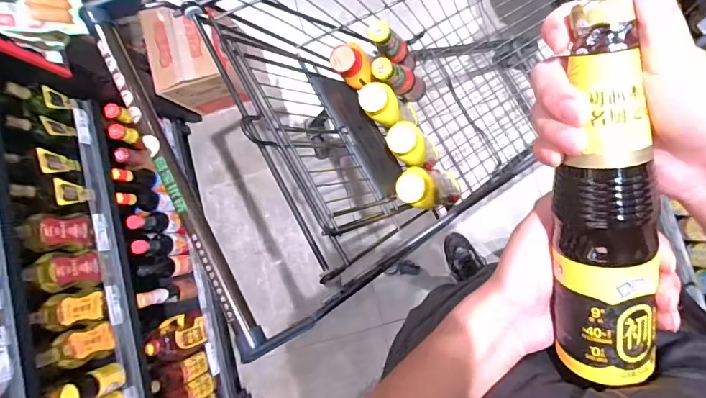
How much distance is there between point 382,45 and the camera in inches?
30.80

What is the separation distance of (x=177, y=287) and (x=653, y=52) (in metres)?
1.285

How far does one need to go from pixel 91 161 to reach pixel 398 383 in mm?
1051

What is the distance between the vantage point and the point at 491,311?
11.32 inches

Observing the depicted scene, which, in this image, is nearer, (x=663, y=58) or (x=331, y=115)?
(x=663, y=58)

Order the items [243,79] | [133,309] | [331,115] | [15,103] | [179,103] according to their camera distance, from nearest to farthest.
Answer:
[243,79]
[331,115]
[15,103]
[133,309]
[179,103]

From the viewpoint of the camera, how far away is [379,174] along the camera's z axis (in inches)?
30.67

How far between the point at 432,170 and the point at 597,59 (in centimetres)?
70.1

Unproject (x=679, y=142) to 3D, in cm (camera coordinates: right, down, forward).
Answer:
(17.9, -3.1, 21.4)

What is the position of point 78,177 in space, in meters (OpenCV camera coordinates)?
(-0.631, -0.054, 1.057)

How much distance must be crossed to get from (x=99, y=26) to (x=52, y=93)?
61.1 cm

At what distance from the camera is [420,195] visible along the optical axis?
748mm

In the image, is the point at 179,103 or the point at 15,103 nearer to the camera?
the point at 15,103

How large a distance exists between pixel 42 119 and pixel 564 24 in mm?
1124

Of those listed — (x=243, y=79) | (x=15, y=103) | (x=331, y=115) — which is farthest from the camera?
(x=15, y=103)

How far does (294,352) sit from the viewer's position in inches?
57.63

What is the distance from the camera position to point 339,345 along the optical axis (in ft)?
5.021

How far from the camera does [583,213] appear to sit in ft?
0.794

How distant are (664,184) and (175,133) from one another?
134.3 cm

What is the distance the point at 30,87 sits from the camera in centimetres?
98.7

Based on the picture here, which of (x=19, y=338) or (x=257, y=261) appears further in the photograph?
(x=257, y=261)

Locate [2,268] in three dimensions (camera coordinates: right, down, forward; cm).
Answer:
(-61.2, 11.9, 82.3)

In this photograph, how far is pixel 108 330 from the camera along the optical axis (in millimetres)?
1038
